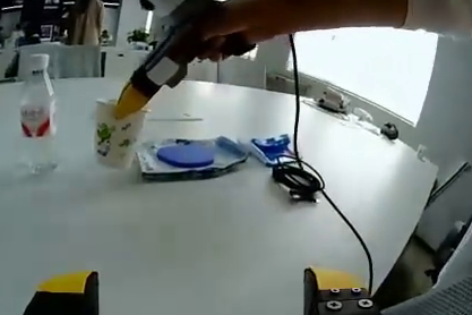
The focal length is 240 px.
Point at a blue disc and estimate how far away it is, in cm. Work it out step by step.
Location: (180, 155)
Endpoints: (156, 155), (214, 155)
Span in the image = 214 − 156 = 58 px
True span ≈ 10.5 cm
Distance = focal length × true span / span in the image = 240 × 10.5 / 58 = 43.4 cm
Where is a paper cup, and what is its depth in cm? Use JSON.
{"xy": [116, 135], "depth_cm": 28.1}
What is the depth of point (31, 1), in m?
2.000
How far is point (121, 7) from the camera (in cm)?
443.4
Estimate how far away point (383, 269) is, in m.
0.247
